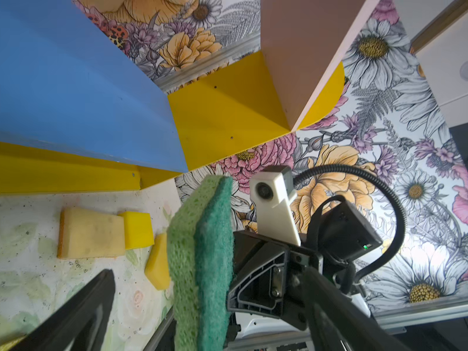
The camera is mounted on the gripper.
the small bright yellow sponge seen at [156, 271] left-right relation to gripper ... left
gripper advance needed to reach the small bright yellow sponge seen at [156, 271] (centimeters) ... 24.6
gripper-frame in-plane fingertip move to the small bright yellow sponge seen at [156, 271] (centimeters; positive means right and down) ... -11.7, 31.1
